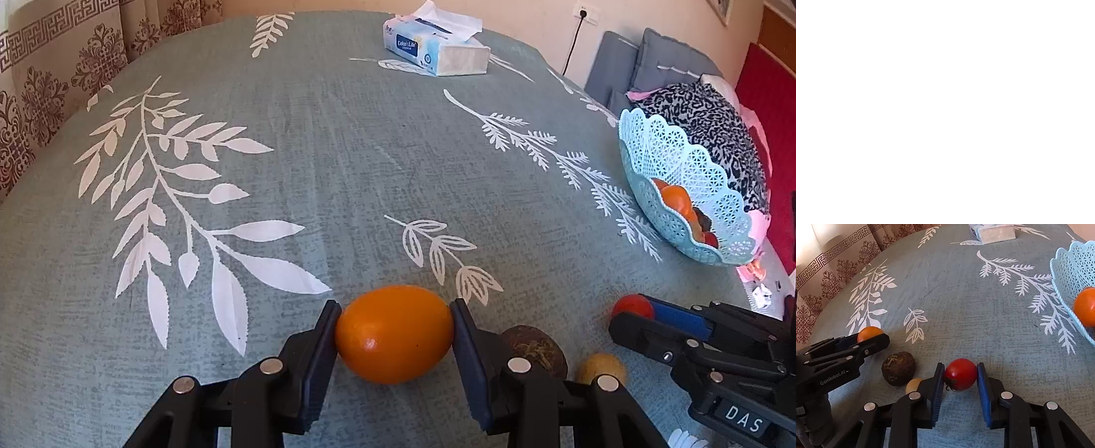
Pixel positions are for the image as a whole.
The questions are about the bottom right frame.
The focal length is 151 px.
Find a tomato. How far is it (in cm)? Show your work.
Position in the image: (961, 374)
Endpoints: (956, 359), (964, 390)
Size in pixels = √((964 − 956)² + (390 − 359)²) = 32 px
Actual size ≈ 2.5 cm
Distance from the camera = focal length × actual size / size in pixels = 151 × 2.5 / 32 = 11.8 cm
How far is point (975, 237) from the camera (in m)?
0.369
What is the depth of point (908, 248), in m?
0.463
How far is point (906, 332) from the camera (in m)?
0.200
